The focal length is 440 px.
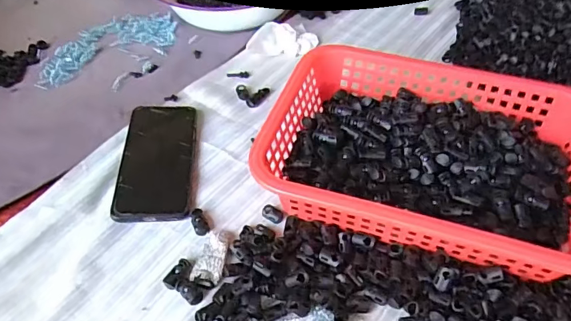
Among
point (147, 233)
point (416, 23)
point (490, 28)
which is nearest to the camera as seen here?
point (147, 233)

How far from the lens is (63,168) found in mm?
477

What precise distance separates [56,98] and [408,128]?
428mm

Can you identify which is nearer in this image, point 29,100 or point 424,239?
point 424,239

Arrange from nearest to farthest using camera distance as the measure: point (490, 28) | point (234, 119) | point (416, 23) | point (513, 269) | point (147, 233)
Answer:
point (513, 269)
point (147, 233)
point (234, 119)
point (490, 28)
point (416, 23)

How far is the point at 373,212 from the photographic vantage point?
376mm

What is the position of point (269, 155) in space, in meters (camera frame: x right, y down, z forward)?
(-0.015, -0.004, 0.400)

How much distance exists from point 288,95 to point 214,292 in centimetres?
19.5

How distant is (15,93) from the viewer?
561mm

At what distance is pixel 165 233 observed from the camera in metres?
0.42

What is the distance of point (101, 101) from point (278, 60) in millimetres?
233

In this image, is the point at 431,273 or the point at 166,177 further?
the point at 166,177

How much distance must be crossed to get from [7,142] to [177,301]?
11.60 inches

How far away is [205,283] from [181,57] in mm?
348

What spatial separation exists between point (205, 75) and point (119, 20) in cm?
19.9

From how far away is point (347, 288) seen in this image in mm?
368

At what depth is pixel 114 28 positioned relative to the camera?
659mm

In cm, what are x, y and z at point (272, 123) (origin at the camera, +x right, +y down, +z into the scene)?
(-1.2, -3.5, 41.0)

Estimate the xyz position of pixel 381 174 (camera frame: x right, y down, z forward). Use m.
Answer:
(0.085, 0.012, 0.390)

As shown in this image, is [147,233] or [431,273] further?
[147,233]

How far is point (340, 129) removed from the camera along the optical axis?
436 millimetres

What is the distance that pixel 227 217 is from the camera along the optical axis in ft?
1.42

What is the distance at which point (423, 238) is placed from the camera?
37.4cm
